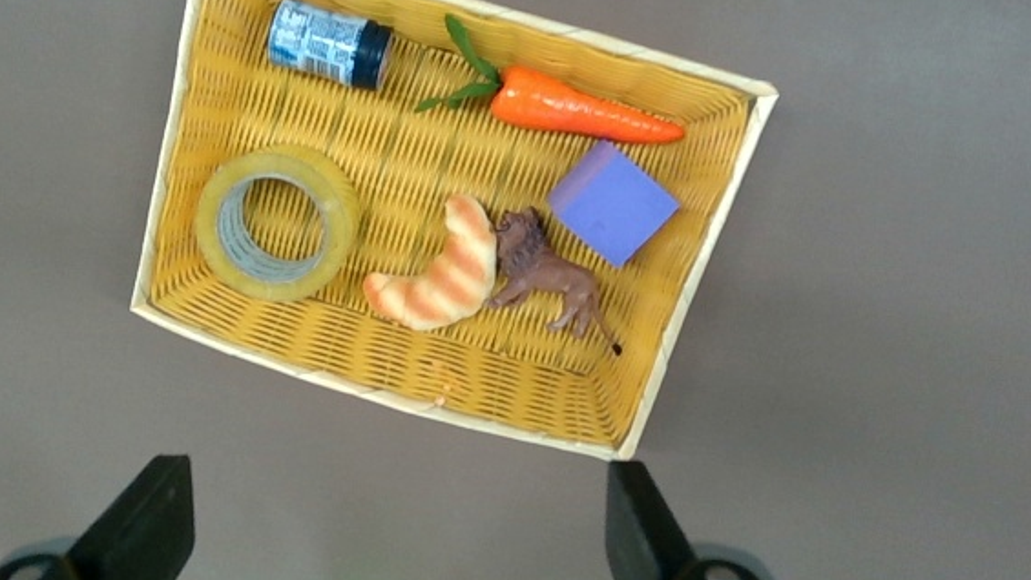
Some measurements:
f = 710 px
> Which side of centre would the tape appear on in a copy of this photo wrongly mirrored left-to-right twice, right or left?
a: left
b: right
a
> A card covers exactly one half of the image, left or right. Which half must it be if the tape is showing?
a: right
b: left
a
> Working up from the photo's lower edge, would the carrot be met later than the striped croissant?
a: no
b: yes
b
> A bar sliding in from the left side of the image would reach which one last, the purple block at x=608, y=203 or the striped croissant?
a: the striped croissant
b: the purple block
b
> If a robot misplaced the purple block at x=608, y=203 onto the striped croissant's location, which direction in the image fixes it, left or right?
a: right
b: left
a
